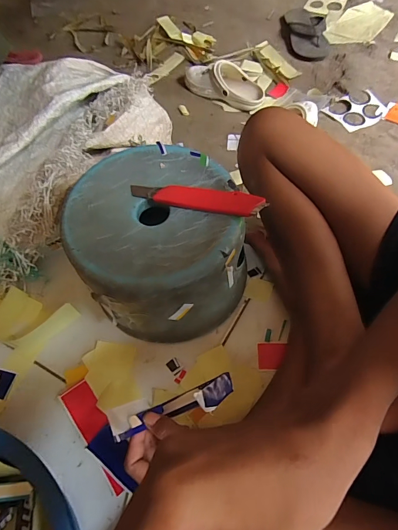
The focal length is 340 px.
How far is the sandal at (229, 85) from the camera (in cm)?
95.6
